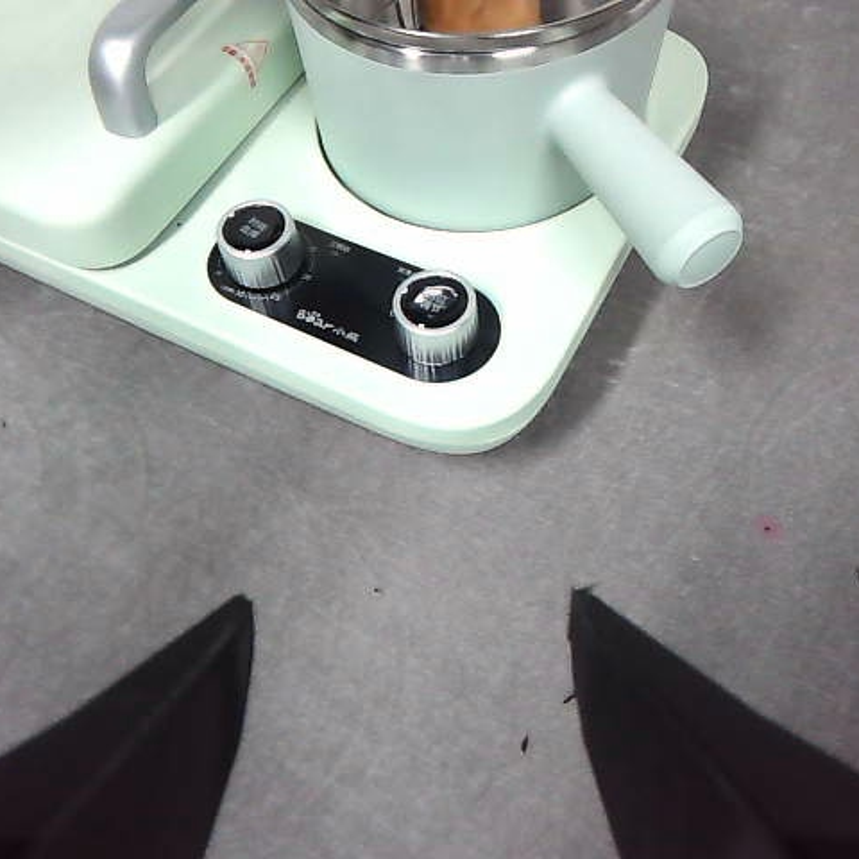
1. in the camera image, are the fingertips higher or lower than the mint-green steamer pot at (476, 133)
lower
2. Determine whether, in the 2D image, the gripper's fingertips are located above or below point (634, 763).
above
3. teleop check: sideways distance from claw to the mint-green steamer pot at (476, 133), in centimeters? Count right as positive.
+2.6
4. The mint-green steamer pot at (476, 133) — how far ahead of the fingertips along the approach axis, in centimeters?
22.0
